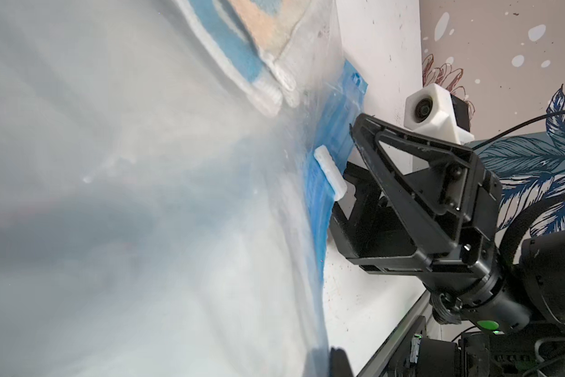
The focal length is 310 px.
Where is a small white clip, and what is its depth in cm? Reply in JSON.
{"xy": [330, 173], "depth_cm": 20.8}
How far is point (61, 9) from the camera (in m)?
0.093
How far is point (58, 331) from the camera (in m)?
0.092
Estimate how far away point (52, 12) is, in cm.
9.1
